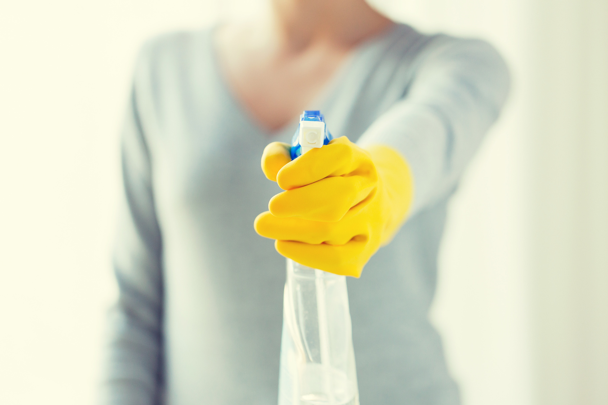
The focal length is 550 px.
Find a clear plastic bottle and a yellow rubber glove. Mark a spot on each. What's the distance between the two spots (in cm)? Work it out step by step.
Clear plastic bottle: pixel (316, 340), depth ≈ 37.9 cm
Yellow rubber glove: pixel (334, 203), depth ≈ 34.3 cm
Gap across the image ≈ 9.5 cm
Depth gap = 37.9 − 34.3 = 3.6 cm
Straight-line distance = √(gap across the image² + depth gap²) = √(9.5² + 3.6²) = 10.2 cm
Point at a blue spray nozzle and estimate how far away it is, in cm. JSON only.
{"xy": [309, 133], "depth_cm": 32.7}
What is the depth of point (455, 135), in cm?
51.3
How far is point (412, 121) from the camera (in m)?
0.474
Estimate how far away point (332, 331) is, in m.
0.381
